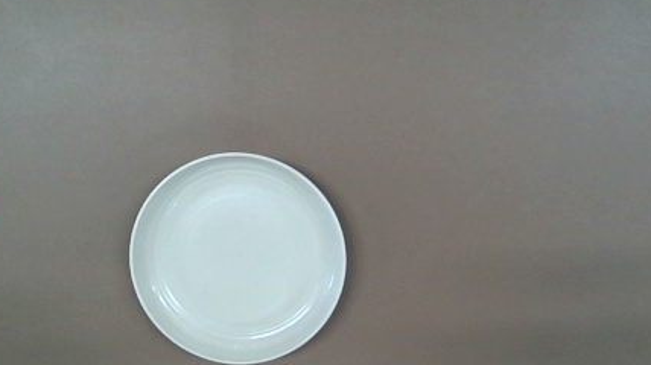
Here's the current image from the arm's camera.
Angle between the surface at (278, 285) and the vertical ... 88 deg
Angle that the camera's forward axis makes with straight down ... 5 deg
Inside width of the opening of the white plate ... 18.5 cm
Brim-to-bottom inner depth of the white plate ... 1.7 cm
